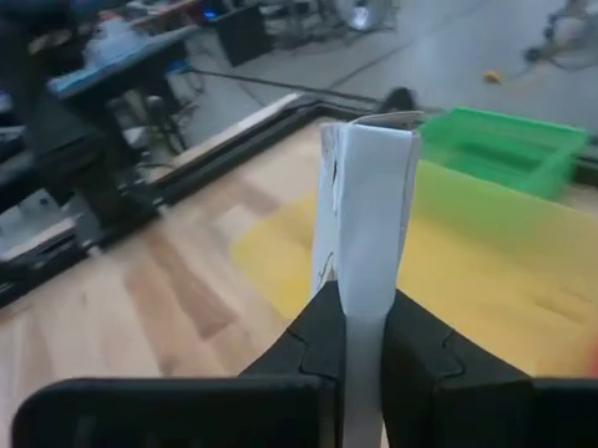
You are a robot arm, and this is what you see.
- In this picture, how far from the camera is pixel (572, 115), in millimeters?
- 1929 millimeters, roughly.
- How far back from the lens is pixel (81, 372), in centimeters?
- Somewhere near 39.9 centimeters.
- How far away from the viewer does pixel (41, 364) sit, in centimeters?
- Looks like 42.9 centimeters.
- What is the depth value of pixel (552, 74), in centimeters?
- I'd say 232.4 centimeters.
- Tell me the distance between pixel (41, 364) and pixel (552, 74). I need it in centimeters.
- 279.8 centimeters
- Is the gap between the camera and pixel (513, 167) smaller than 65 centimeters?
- yes
